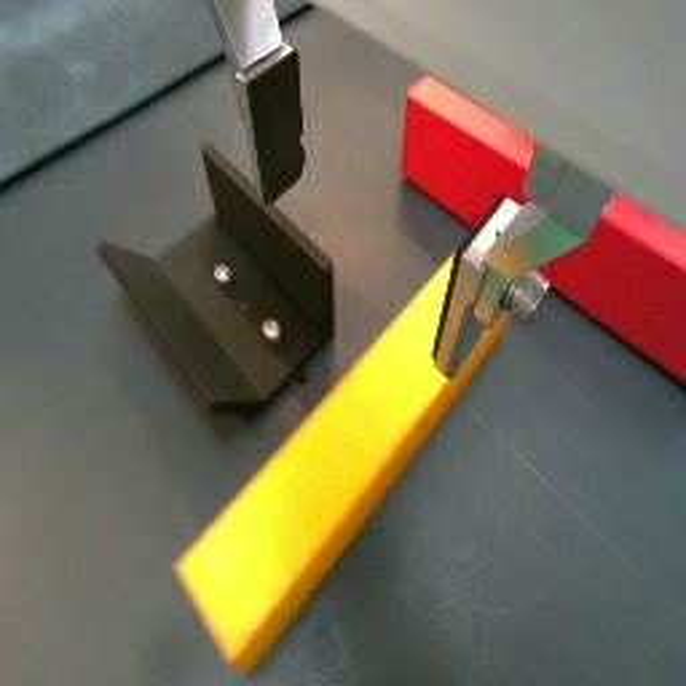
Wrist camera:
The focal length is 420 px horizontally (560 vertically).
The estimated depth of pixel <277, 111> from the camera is 155 millimeters.
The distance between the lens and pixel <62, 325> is 274 millimeters.
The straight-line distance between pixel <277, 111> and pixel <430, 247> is 169 millimeters.
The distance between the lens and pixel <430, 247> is 298 millimeters.
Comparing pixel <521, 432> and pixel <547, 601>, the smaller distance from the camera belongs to pixel <547, 601>.
